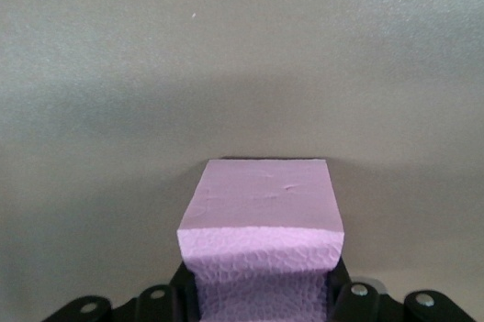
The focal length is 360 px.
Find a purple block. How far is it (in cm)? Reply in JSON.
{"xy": [261, 231], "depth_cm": 11.9}
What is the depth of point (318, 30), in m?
0.172
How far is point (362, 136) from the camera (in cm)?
18.2
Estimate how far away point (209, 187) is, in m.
0.146
